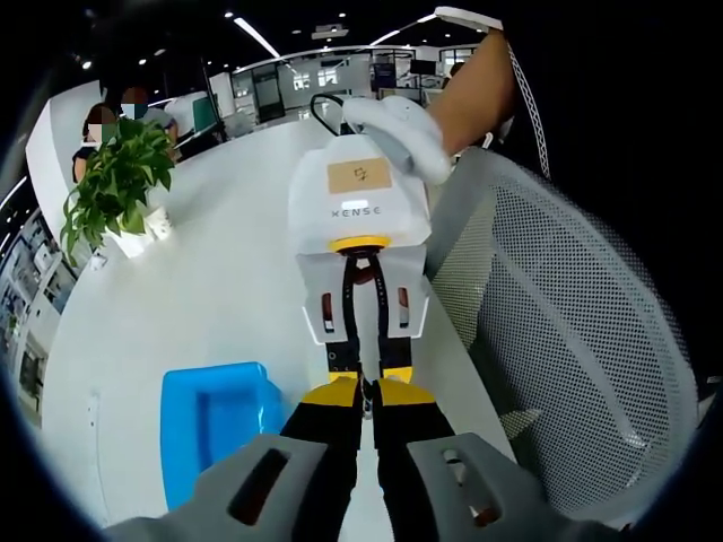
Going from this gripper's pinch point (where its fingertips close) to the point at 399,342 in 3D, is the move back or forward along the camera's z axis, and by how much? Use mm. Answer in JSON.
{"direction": "forward", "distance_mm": 37}

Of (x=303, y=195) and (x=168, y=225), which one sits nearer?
(x=303, y=195)

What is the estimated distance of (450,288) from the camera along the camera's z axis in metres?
0.30

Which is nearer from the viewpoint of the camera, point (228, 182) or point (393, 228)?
point (393, 228)

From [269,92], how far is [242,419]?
5568 millimetres

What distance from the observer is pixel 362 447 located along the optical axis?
16.2 centimetres

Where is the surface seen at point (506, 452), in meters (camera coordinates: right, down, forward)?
(0.127, 0.161, 0.137)

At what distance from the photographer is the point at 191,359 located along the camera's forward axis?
0.22m

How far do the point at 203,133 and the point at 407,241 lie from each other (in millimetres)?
1752

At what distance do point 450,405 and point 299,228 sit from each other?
0.19 meters

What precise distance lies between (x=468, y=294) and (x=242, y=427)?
294 millimetres

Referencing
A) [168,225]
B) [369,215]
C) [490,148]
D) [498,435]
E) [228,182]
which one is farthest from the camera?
[228,182]

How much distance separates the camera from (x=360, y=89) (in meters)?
3.92

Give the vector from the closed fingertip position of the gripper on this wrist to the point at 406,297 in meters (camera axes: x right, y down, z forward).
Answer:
(0.024, -0.042, 0.038)

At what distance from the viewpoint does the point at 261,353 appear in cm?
23.0

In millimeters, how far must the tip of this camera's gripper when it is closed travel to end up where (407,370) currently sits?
45

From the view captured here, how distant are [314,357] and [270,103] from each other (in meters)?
5.49

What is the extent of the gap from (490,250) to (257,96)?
5.58m

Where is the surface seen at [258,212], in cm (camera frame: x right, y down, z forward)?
(-21.6, -11.9, 43.9)

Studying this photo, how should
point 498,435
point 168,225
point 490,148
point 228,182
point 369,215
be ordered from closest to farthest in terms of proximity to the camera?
point 369,215 → point 498,435 → point 490,148 → point 168,225 → point 228,182

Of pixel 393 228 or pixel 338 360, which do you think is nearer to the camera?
pixel 393 228

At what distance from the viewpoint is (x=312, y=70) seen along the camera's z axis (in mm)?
3508

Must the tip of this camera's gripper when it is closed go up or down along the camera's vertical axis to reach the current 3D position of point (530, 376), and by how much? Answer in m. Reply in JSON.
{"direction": "down", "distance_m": 0.045}

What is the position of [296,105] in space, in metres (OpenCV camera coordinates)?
(-1.443, -3.523, 4.005)

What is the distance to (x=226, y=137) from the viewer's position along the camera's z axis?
52.35 inches

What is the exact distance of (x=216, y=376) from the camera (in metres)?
0.17

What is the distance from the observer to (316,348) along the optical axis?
0.23 meters
